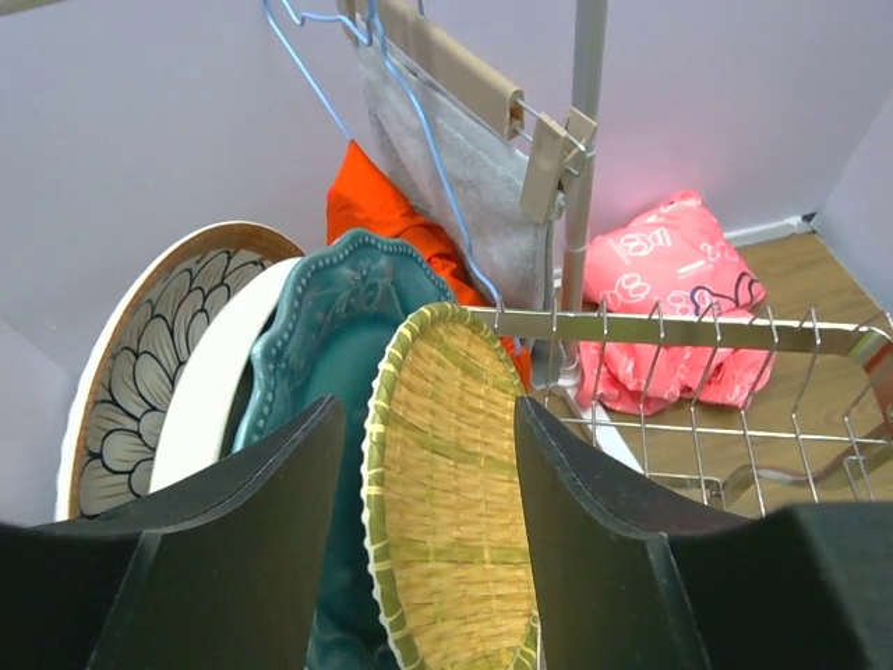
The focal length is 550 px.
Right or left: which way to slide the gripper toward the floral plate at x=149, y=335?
Left.
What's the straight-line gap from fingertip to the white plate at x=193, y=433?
~6.5 cm.
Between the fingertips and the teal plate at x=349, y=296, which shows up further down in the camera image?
The fingertips.
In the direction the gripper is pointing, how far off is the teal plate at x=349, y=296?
~7.4 cm.
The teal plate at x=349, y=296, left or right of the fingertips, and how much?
Left: 3.4 cm.
